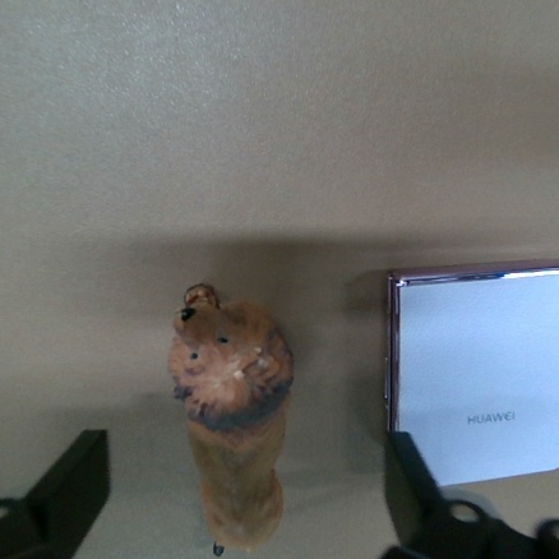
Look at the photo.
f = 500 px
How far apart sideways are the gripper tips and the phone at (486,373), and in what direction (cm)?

right: 9.1 centimetres

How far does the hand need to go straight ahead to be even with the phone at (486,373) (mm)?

29 millimetres

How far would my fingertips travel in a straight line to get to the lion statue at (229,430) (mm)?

13 millimetres

